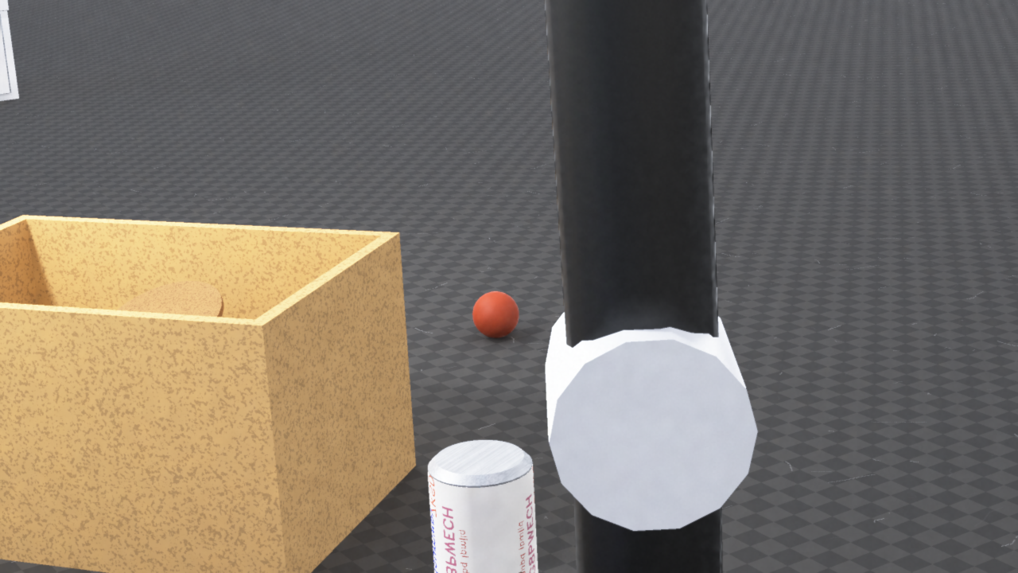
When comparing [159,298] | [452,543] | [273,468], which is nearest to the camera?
[452,543]

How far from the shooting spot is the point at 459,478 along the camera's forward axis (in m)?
0.826

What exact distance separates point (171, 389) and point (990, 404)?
609 mm

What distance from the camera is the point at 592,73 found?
670mm

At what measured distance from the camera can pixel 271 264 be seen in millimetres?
1162

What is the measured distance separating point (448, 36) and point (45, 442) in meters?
2.158

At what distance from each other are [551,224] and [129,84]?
121.5 cm

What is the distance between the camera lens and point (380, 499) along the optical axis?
1126 mm

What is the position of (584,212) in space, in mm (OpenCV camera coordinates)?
(31, -31, 691)

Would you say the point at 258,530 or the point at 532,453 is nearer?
the point at 258,530

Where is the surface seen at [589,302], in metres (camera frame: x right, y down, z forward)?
(0.034, 0.007, 0.703)

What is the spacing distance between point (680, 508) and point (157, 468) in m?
0.414

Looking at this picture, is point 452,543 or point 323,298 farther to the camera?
point 323,298

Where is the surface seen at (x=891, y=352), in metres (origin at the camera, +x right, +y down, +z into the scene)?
(0.309, 0.054, 1.355)

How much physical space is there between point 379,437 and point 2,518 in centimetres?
24.5

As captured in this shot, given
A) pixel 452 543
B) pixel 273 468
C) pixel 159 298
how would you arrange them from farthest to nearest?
1. pixel 159 298
2. pixel 273 468
3. pixel 452 543

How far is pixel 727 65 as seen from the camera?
2663 mm

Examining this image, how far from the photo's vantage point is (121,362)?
993mm

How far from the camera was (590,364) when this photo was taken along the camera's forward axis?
687mm

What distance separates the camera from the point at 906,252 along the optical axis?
1623 mm

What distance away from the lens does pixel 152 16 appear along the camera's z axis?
11.765ft

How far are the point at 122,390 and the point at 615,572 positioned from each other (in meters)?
0.387
